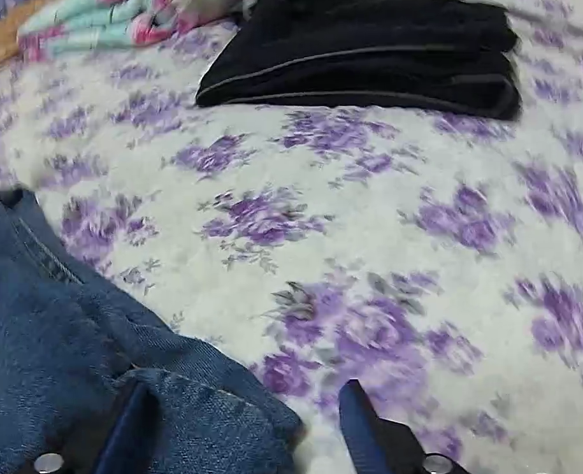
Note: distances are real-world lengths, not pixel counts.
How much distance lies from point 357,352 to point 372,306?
2.2 cm

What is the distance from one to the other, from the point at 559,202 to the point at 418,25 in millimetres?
190

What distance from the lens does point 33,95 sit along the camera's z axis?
403mm

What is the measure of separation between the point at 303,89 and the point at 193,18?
252 mm

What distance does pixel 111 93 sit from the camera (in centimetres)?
32.8

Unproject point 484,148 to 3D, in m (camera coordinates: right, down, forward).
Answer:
(0.125, -0.060, 0.227)

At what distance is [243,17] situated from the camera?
461 millimetres

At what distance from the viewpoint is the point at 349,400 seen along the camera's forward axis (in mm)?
106

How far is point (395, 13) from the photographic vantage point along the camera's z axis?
0.324m

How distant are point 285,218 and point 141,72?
27.4cm

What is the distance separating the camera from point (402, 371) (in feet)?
0.429

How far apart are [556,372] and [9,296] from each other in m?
0.203

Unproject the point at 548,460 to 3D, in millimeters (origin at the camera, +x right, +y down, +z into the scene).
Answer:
(94, 73, 99)

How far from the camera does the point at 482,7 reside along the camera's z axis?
299mm

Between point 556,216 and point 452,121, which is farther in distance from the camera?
point 452,121

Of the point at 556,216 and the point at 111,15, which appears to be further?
the point at 111,15

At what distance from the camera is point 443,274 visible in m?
0.160

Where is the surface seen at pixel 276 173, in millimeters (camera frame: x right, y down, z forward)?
(-8, -36, 222)

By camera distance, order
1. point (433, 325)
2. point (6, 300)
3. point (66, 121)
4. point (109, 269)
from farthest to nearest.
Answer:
point (66, 121) > point (109, 269) > point (433, 325) > point (6, 300)

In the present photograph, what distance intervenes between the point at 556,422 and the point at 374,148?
17.7 cm

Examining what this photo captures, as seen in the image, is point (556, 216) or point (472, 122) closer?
point (556, 216)

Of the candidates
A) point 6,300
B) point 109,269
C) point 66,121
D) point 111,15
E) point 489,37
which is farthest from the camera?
point 111,15

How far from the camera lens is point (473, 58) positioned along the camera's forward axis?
0.261m
